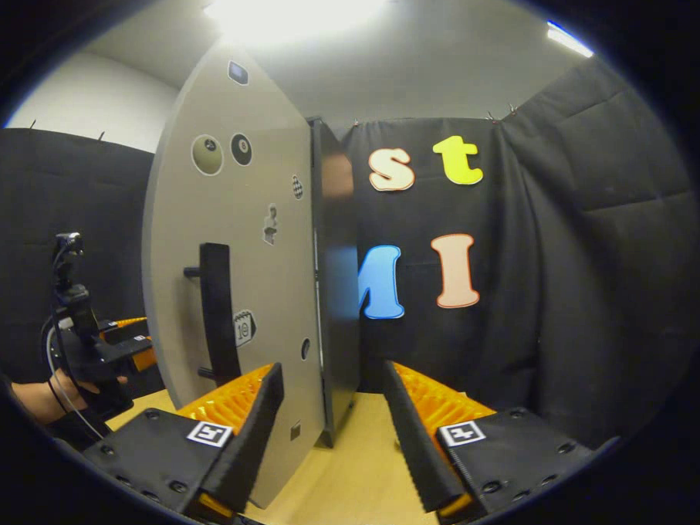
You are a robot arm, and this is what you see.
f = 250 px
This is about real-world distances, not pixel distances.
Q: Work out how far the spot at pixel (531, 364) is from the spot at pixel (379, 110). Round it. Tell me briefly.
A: It comes to 1.54 m.
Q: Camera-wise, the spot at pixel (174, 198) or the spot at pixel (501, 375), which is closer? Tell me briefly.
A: The spot at pixel (174, 198) is nearer.
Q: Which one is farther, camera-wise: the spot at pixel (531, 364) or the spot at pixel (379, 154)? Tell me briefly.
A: The spot at pixel (379, 154) is more distant.
